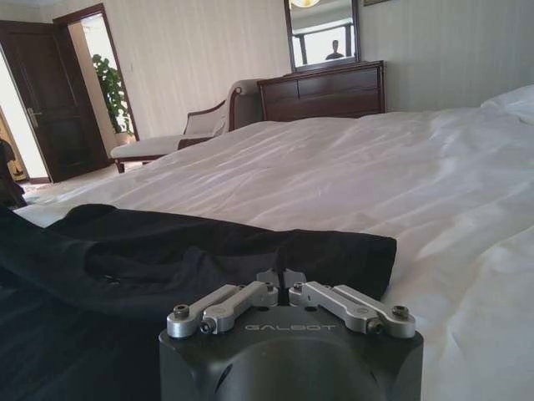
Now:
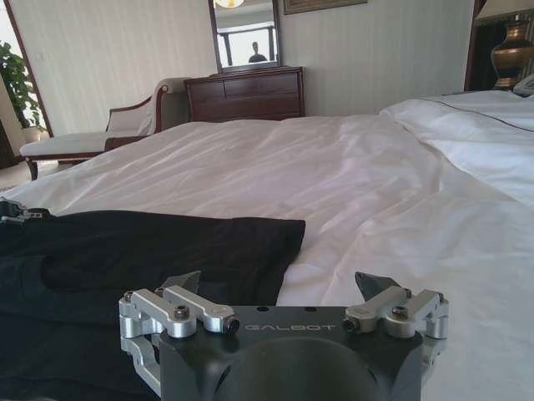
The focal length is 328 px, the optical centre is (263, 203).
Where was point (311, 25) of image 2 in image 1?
[394, 15]
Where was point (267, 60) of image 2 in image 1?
[344, 56]
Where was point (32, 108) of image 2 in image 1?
[124, 115]
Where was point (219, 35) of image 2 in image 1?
[294, 36]
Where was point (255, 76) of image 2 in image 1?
[331, 73]
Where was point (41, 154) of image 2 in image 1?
[127, 156]
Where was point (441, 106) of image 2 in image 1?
out of view
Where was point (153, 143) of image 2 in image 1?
[220, 143]
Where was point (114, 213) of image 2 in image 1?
[164, 218]
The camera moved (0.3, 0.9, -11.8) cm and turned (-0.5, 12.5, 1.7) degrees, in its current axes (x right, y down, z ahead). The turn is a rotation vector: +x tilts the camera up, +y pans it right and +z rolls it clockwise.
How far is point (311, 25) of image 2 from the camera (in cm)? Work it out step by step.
In image 1: (394, 15)
Lens distortion: small
Without the rotation = (394, 15) rotated by (0.5, -12.5, -1.7) degrees = (312, 20)
Shift in y = 20 - 25 = -5 px, too small to triangulate
Depth ≈ 326.8 cm
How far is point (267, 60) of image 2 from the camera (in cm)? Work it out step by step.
In image 1: (344, 56)
Lens distortion: small
Without the rotation = (344, 56) rotated by (0.5, -12.5, -1.7) degrees = (267, 55)
Shift in y = 55 - 60 = -5 px, too small to triangulate
Depth ≈ 342.9 cm
